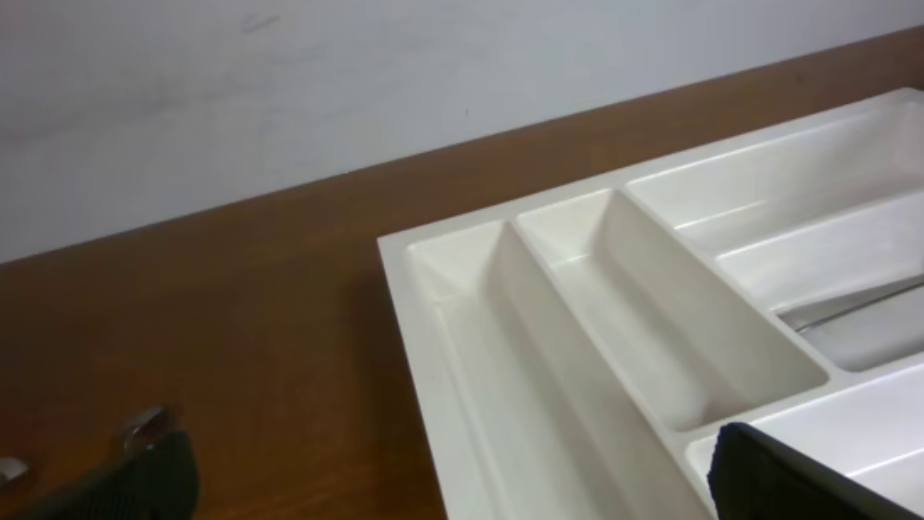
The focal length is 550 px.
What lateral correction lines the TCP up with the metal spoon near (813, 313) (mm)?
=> Probably 208 millimeters right.
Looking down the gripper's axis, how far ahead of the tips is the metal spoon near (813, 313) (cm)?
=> 20.1 centimeters along the approach axis.
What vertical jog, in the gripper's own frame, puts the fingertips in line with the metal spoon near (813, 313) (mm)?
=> Shift 94 millimeters down.
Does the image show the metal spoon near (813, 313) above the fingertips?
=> Yes.
